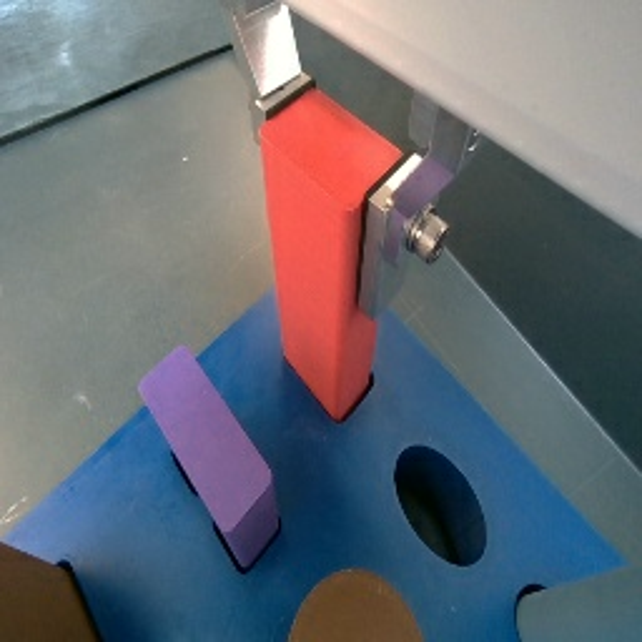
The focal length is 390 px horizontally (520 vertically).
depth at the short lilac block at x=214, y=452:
0.130 metres
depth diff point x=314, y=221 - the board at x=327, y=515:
-0.049 metres
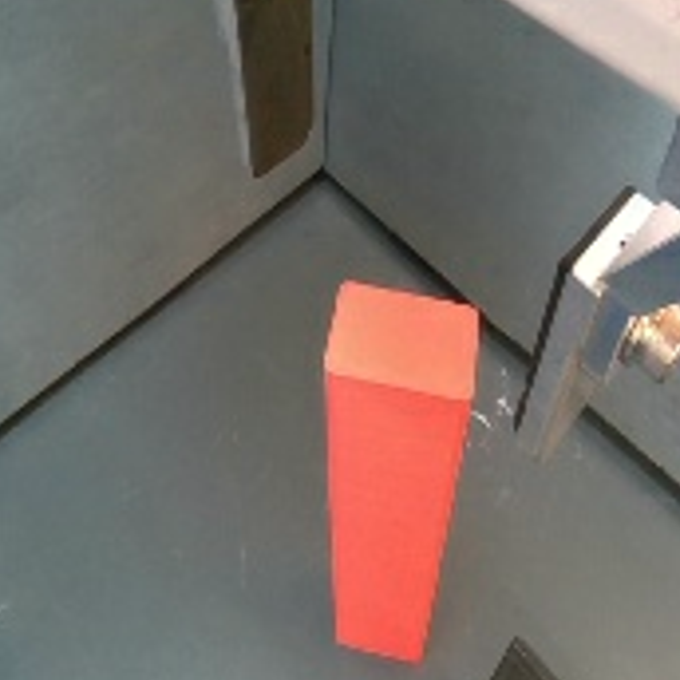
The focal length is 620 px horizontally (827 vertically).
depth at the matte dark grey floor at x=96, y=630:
0.283 metres
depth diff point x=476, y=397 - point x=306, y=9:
0.215 metres
